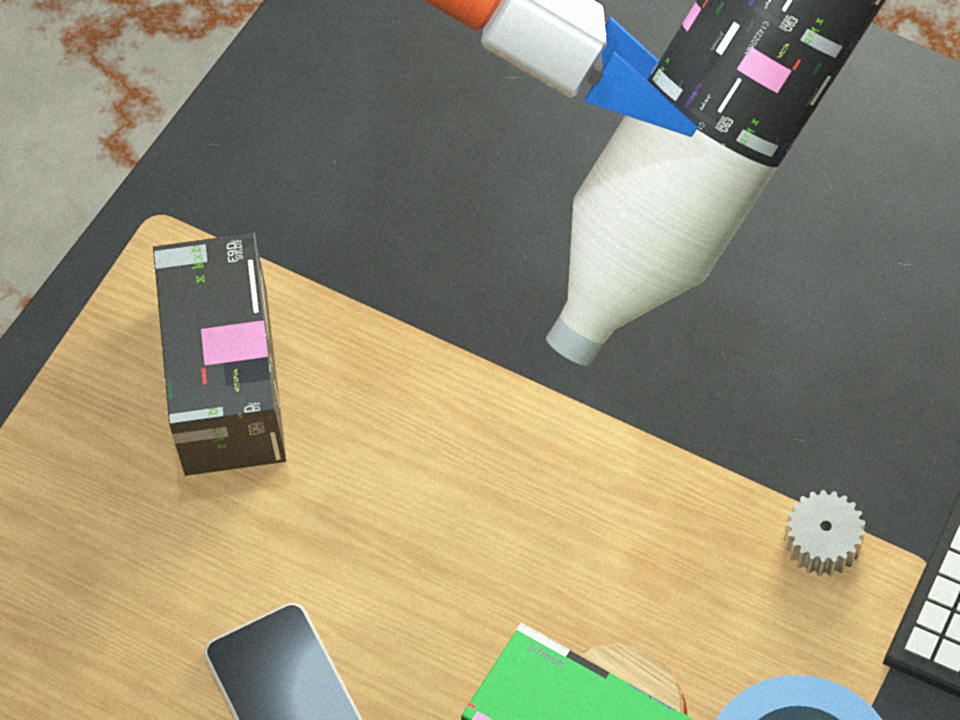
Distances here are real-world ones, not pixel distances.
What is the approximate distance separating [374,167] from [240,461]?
24.6 cm

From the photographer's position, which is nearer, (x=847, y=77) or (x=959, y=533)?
(x=959, y=533)

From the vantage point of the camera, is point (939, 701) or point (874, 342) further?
point (874, 342)

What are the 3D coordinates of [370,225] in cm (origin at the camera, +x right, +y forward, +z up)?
(-7.5, 170.6, 9.2)

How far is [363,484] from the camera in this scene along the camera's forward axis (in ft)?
5.288

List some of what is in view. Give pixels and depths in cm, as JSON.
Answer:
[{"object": "bottle", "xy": [708, 177], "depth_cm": 135.6}]

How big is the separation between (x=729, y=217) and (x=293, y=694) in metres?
0.414

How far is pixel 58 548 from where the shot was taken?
1596 millimetres

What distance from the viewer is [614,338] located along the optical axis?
165.9cm

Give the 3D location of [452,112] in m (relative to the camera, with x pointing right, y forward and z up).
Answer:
(-0.019, 1.749, 0.174)

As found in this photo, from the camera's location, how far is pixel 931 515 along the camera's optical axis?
1.591 m

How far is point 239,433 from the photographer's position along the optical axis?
5.170 ft

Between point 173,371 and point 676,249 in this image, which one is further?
point 173,371

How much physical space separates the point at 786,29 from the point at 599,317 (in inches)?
7.78

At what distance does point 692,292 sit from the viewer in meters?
1.674

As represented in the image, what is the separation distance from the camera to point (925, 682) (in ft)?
5.031

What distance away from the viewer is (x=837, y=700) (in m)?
1.482

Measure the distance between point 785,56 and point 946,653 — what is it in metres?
0.413
